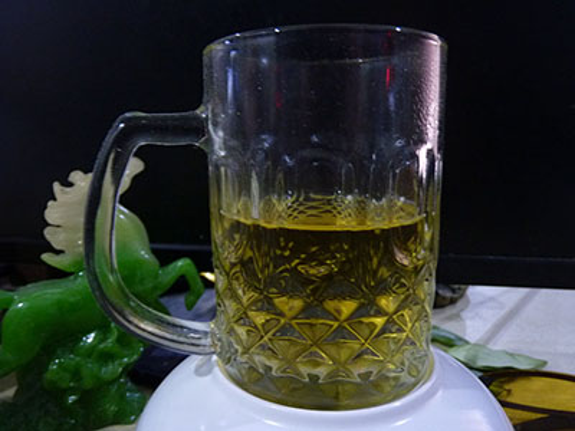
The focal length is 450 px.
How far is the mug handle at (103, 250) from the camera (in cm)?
16.4
